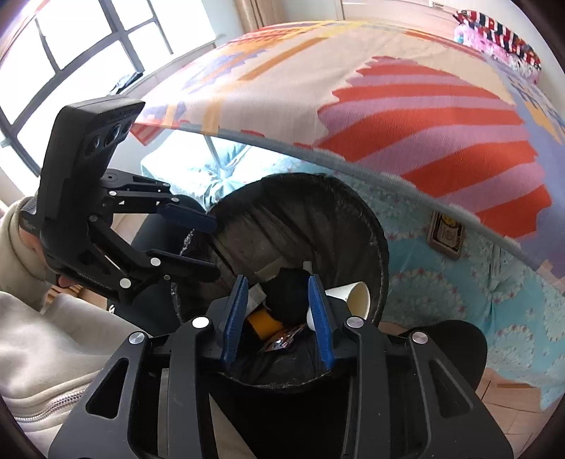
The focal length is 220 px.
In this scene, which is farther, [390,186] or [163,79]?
[163,79]

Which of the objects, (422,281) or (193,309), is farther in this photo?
(422,281)

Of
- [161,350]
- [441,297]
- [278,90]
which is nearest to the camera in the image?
[161,350]

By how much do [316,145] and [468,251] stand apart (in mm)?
362

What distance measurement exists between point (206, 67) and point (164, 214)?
0.28m

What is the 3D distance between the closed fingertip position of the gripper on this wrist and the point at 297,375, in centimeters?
10.9

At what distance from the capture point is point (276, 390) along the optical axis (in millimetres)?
154

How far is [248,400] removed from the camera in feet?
0.56

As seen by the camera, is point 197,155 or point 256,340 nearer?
point 256,340

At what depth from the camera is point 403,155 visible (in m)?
0.11

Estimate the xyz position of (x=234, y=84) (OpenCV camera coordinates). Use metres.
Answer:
(-0.050, -0.153, 0.187)

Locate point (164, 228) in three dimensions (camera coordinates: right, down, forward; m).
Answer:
(-0.202, -0.003, 0.335)

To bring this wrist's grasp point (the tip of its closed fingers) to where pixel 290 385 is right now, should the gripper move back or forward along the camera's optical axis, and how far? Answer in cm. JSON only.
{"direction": "forward", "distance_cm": 2.5}

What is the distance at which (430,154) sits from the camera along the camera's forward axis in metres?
0.10

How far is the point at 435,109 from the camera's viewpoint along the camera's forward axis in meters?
0.11

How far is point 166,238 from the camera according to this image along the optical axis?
1.064 ft

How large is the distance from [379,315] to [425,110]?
163mm

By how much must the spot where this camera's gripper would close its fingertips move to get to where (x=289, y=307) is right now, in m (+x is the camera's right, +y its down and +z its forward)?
(0.009, 0.069, 0.156)

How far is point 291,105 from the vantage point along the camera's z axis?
0.14 m

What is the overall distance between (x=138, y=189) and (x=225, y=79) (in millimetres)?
160

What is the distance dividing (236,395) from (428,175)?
0.833 ft

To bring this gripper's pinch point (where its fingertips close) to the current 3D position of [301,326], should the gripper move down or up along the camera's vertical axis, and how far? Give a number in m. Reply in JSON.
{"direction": "down", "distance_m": 0.088}

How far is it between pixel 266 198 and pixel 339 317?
20.3 cm

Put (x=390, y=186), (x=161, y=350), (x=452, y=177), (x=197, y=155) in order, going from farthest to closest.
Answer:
(x=197, y=155) → (x=390, y=186) → (x=452, y=177) → (x=161, y=350)

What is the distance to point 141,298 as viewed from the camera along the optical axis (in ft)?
0.83

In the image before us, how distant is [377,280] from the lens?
17.4 cm

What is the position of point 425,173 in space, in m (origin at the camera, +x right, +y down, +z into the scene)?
(0.089, -0.035, 0.110)
